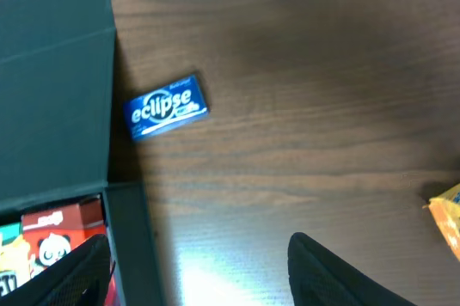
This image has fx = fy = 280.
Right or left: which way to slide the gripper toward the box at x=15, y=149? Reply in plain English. To grasp the box at x=15, y=149, the jaws have to slide left.
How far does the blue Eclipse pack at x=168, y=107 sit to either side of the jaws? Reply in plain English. The side-to-side move that centers the gripper on the blue Eclipse pack at x=168, y=107 is 2.7 centimeters left.
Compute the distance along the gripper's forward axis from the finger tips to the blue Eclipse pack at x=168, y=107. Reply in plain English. Measured along the approach axis, the fingertips are short of the blue Eclipse pack at x=168, y=107 by 18.8 centimeters.
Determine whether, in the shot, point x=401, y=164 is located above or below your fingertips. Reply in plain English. Point x=401, y=164 appears above the fingertips in the shot.
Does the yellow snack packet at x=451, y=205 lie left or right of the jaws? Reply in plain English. To reach the yellow snack packet at x=451, y=205, the hand has to go right.
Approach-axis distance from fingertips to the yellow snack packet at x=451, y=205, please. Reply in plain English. The gripper's remaining advance to be level with the yellow snack packet at x=451, y=205 is 11.7 centimeters.
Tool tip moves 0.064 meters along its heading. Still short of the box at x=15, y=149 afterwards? Yes
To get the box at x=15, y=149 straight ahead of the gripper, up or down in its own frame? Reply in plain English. For pointing at the box at x=15, y=149, the required vertical shift in the tool frame is down.
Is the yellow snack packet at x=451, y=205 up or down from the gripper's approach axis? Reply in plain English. In the tool frame, pointing straight at the yellow snack packet at x=451, y=205 requires the gripper to move down.
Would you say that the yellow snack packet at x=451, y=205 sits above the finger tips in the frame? Yes.
